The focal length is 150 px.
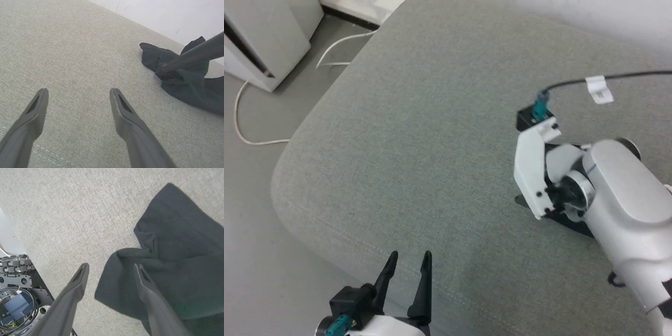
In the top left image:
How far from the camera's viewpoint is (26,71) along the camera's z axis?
0.202 meters

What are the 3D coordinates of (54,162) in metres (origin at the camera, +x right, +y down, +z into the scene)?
(-0.064, 0.088, 0.168)

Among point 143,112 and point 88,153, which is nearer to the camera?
point 88,153

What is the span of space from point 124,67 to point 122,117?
19.5cm

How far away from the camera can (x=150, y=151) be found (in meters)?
0.067

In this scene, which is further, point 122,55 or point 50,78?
point 122,55

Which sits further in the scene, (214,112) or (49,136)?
(214,112)

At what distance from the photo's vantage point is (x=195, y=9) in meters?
0.588

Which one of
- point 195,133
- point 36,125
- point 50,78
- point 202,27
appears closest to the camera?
point 36,125

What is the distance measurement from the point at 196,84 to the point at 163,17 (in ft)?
1.508

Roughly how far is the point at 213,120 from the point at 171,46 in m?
0.207

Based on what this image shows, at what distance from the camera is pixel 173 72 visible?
0.844 feet

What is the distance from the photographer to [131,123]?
79 mm

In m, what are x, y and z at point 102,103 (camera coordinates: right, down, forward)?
(-0.013, 0.028, 0.217)

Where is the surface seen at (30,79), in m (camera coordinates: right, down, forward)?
(-0.115, -0.005, 0.198)

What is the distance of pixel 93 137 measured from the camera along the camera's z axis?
193 mm

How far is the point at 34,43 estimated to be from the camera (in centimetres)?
23.5

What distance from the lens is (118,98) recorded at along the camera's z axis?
3.84 inches

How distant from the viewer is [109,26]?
0.362 metres

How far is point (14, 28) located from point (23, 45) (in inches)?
1.87

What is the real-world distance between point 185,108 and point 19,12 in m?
0.358

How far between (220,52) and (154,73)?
122mm

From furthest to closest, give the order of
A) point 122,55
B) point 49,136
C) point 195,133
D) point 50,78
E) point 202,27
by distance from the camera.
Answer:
1. point 202,27
2. point 122,55
3. point 195,133
4. point 50,78
5. point 49,136
